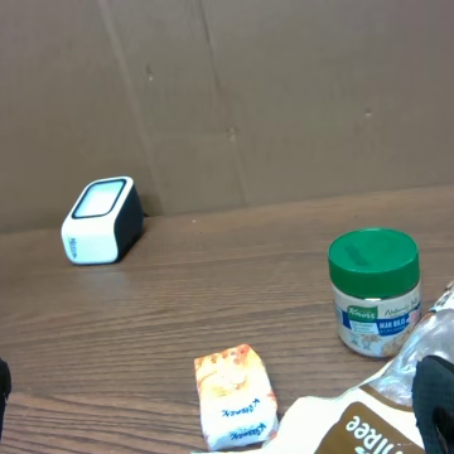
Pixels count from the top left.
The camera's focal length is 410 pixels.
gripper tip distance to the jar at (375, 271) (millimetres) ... 224
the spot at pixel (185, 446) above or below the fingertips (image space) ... below
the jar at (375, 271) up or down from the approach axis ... down
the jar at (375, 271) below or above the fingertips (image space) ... above
